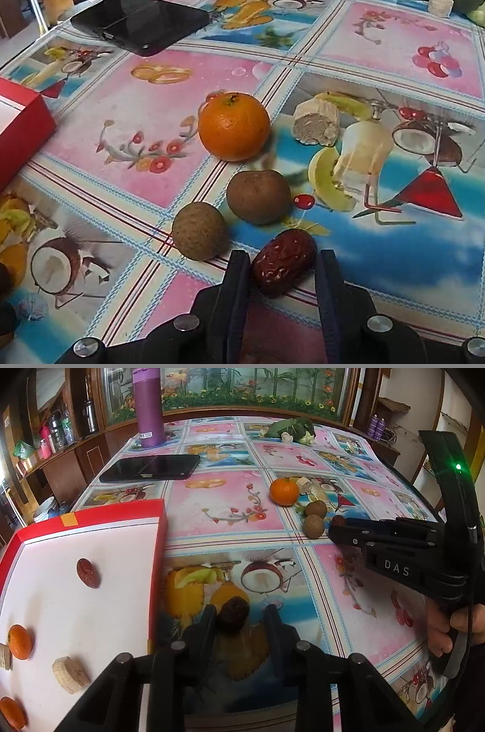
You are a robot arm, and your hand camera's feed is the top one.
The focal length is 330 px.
The red date at (283, 260) — how long is it, in centimeters? Answer in JSON.

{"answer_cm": 2.9}

How much is the width of the red date at (283, 260), in centimeters? Answer in JSON.

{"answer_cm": 1.9}

From this vantage point, how far off is the red date at (283, 260), in centimeters? Answer in JSON.

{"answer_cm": 11.8}

